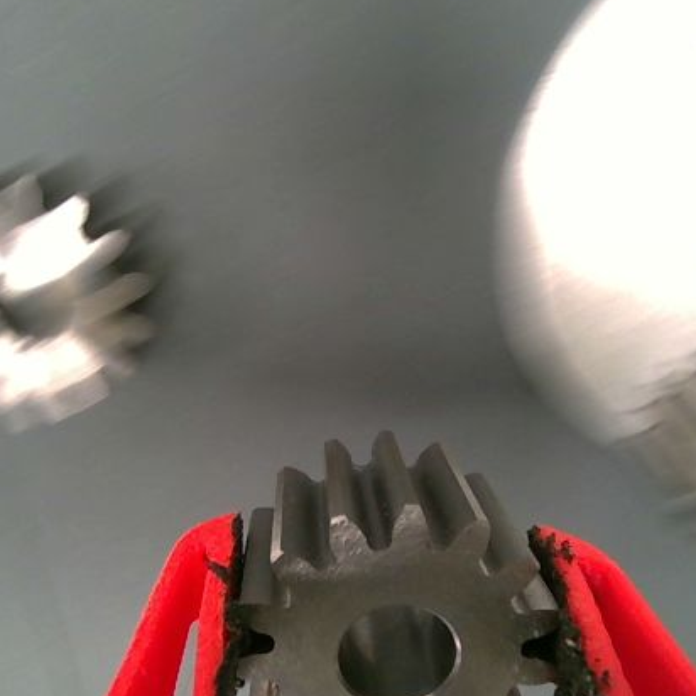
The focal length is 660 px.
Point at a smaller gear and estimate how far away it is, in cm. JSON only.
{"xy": [387, 637], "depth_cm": 8.9}
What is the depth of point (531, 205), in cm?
15.1
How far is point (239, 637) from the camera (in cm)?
7.8
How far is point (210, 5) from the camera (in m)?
0.136
